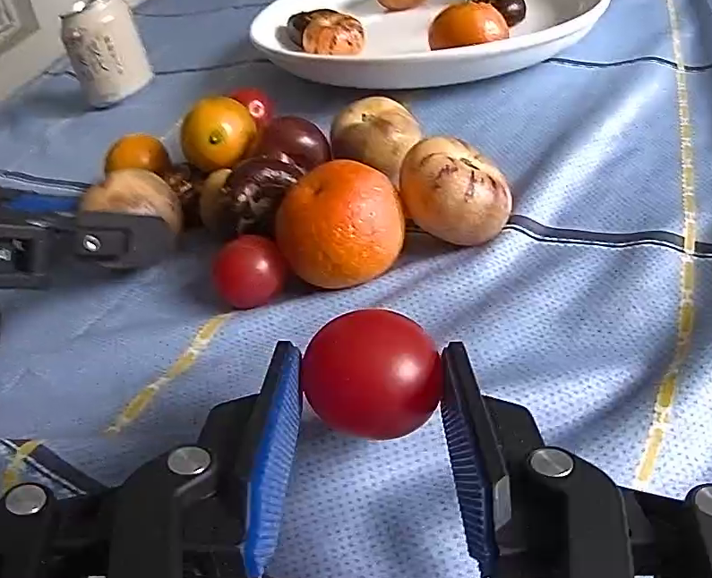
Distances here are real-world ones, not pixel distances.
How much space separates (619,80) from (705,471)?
228 millimetres

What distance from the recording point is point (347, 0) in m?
0.43

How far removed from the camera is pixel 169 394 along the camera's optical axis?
0.582 feet

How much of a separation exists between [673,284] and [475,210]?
77 mm

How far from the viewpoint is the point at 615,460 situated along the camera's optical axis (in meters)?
0.13

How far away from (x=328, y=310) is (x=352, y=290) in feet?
0.04

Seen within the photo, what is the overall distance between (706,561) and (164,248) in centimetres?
20.0

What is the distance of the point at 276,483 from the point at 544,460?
0.142 feet

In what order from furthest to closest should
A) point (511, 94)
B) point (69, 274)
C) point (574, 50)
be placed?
point (574, 50), point (511, 94), point (69, 274)

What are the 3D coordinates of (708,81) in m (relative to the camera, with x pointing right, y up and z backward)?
(0.202, 0.112, -0.252)

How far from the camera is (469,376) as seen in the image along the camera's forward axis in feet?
0.35

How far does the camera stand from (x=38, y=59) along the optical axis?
4.224ft

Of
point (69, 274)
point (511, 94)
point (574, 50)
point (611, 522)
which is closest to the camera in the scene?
point (611, 522)

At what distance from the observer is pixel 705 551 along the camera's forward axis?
57mm

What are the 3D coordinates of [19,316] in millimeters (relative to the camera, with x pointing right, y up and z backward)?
(-159, -17, -227)

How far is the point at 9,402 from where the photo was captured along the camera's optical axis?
180 millimetres

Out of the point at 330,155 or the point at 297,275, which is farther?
the point at 330,155

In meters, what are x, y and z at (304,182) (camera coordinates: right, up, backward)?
(-0.019, 0.038, -0.194)

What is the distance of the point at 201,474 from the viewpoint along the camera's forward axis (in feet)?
0.26

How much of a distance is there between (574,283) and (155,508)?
15.7 cm

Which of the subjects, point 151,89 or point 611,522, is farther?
point 151,89

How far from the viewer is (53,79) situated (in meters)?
0.52

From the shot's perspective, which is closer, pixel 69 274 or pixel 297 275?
pixel 297 275
